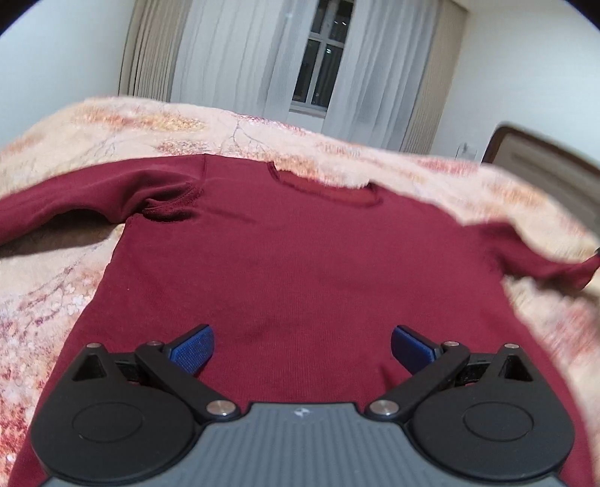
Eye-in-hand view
the point at [251, 210] depth from viewpoint (cm): 28.3
camera depth of the point at [264, 61] (cm): 200.4
camera-to-point at [296, 392] distance (cm): 13.1
the point at [272, 255] z distance from camera (cm): 22.2
larger camera distance the point at [503, 298] or the point at [508, 117]: point at [508, 117]
the point at [423, 268] range from camera (cm): 26.7
